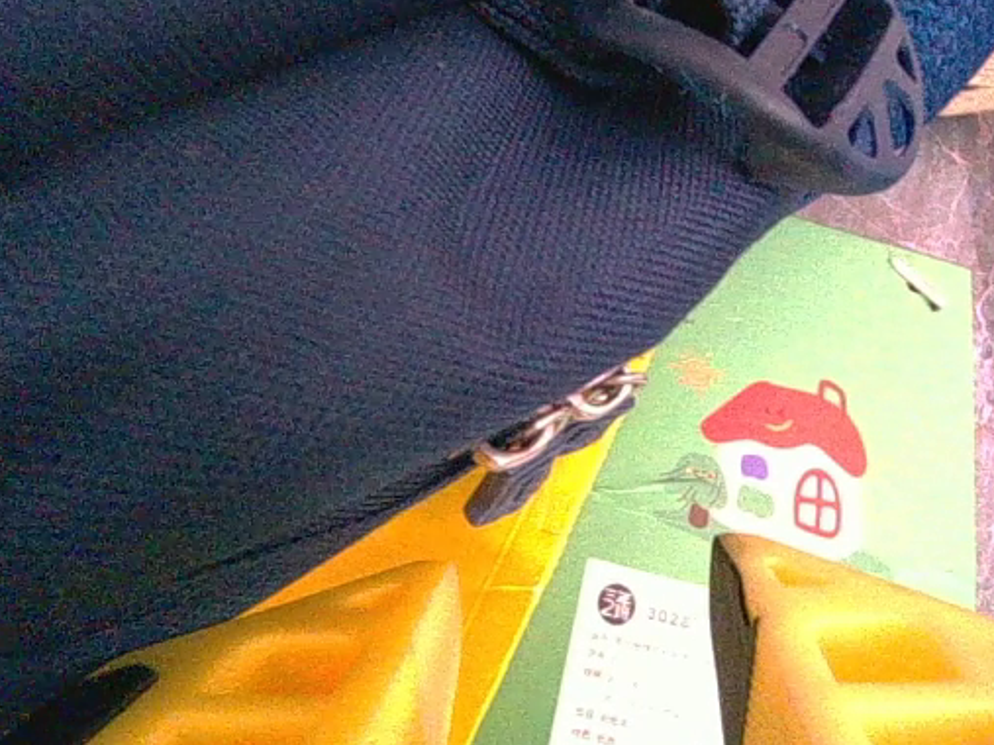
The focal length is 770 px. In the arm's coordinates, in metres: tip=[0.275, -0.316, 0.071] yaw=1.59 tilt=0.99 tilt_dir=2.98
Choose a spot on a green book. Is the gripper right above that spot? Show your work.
Green book: at (804, 418)
Spot straight below the gripper: (529, 614)
Offset right in the image ≈ 0.058 m
Offset up in the image ≈ 0.039 m
Image right, in the arm's axes = (cos(yaw), sin(yaw)) = (cos(1.59), sin(1.59)) = (-0.019, 1.000)
Image up, in the arm's axes = (-sin(yaw), cos(yaw)) = (-1.000, -0.019)
Move = offset right × image right + offset up × image up = 0.058 × (-0.019, 1.000) + 0.039 × (-1.000, -0.019) = (-0.040, 0.057) m
Target = tip + move = (0.275, -0.316) + (-0.040, 0.057) = (0.235, -0.259) m
Distance to move = √((-0.040)² + 0.057²) = 0.070 m
Lined up (within 0.02 m)? 0.070 ≥ 0.02, so no
